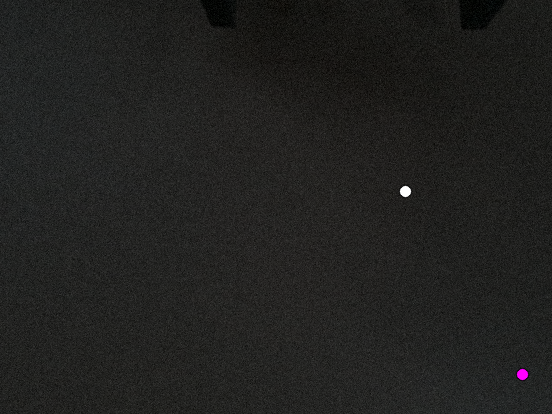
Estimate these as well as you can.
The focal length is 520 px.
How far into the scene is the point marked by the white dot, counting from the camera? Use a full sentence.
Along the camera's viewing axis, the point marked by the white dot is 0.159 m out.
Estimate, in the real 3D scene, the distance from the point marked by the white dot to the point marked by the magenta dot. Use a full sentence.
A straight line from the point marked by the white dot to the point marked by the magenta dot would be 0.068 m long.
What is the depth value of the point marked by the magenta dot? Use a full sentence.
The point marked by the magenta dot is at a depth of 0.156 m.
